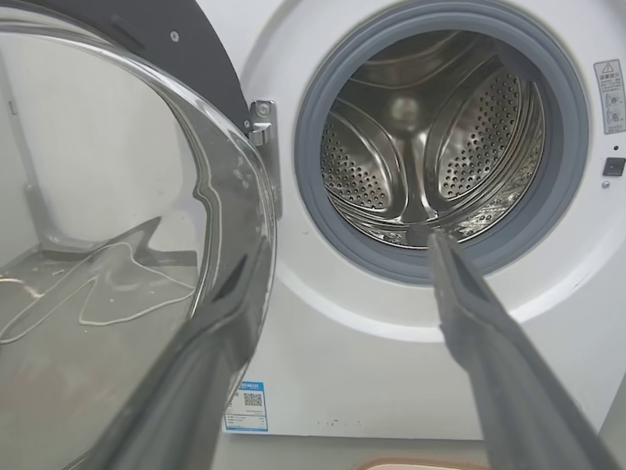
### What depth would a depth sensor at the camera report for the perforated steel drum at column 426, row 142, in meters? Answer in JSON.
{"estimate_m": 0.822}

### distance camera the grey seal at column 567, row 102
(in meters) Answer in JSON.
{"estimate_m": 0.411}

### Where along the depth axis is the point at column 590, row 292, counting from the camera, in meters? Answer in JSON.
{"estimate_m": 0.488}

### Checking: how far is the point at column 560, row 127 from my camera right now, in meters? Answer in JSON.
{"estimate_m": 0.430}

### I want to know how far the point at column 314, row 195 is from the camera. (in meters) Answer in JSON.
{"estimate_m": 0.502}

